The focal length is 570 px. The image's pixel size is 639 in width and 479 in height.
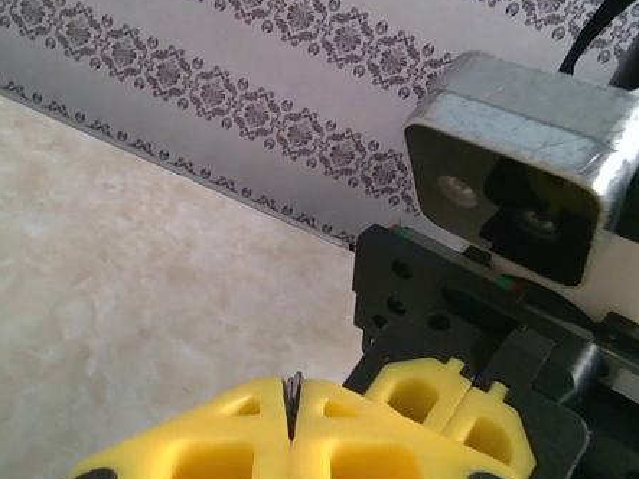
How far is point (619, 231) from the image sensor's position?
0.115 metres

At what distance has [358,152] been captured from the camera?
0.715 meters

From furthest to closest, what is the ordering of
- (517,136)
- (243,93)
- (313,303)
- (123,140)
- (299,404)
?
1. (123,140)
2. (243,93)
3. (313,303)
4. (517,136)
5. (299,404)

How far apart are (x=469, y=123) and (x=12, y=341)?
37.6 cm

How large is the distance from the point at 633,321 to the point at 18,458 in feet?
1.088

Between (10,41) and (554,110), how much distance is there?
0.741 meters

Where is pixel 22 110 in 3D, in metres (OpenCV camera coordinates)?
(-0.332, -0.144, 0.607)

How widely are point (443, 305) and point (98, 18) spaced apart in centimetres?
63.8

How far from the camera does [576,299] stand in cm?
15.2

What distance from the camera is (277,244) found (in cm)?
62.8

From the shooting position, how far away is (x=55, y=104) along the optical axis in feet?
2.329

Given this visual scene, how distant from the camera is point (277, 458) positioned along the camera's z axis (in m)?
0.068

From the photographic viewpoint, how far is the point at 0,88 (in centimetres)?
70.2

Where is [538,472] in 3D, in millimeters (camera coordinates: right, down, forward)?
(45, 47, 121)

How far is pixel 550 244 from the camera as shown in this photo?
127 millimetres

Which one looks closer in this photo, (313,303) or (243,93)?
(313,303)

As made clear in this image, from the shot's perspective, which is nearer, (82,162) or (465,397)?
(465,397)

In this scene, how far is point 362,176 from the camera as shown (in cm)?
73.3

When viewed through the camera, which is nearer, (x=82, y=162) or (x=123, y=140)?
(x=82, y=162)

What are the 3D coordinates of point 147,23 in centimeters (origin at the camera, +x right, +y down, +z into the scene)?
(-20.4, -25.6, 64.8)

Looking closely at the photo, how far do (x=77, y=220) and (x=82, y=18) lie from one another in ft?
0.957

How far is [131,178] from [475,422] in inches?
21.19

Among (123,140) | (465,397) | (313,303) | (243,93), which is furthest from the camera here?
(123,140)
